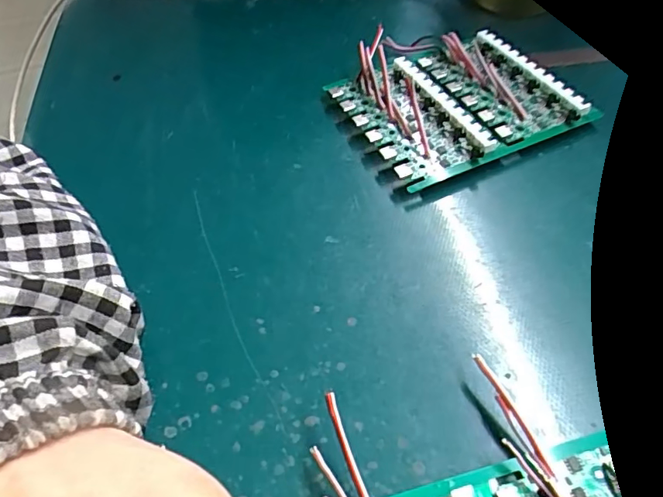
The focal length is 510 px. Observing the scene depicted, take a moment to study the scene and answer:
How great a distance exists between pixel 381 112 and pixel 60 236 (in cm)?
17.8

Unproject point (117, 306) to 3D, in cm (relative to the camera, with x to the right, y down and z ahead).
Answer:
(-8.0, 2.2, 18.9)

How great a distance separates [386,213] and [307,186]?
0.150 ft

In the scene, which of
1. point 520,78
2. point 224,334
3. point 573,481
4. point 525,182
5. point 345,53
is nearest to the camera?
point 573,481

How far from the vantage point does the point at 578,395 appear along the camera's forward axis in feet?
0.637

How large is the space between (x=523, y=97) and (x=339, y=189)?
0.397 ft

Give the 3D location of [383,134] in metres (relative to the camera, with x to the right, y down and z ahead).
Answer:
(0.028, -0.063, 0.280)

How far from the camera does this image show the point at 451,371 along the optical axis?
0.204 meters

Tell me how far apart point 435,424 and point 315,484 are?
0.163 ft

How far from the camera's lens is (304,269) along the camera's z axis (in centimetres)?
23.9

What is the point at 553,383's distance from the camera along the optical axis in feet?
0.650

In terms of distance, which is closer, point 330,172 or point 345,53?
point 330,172

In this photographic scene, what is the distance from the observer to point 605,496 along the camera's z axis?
17.0 cm

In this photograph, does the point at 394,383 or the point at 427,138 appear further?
the point at 427,138

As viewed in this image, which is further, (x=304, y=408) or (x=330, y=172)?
(x=330, y=172)

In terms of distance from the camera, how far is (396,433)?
0.191 m

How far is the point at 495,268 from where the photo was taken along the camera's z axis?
0.761ft

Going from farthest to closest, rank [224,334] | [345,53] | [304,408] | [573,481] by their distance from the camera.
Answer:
[345,53] > [224,334] > [304,408] > [573,481]

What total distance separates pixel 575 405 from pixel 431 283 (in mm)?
75

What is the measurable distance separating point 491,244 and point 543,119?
0.091 metres

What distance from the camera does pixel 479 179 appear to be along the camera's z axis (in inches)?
10.63

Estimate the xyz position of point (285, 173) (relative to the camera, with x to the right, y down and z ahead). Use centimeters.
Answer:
(-2.5, -4.1, 27.8)

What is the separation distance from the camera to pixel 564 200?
252mm
